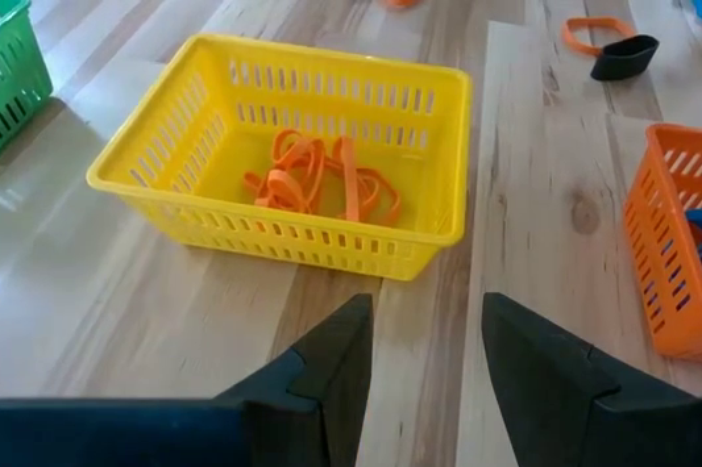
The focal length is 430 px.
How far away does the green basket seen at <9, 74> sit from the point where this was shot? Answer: It's 23.6 cm away.
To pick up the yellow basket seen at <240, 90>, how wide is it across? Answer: That'd be about 15.0 cm.
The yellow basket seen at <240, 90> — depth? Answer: Approximately 24.5 cm.
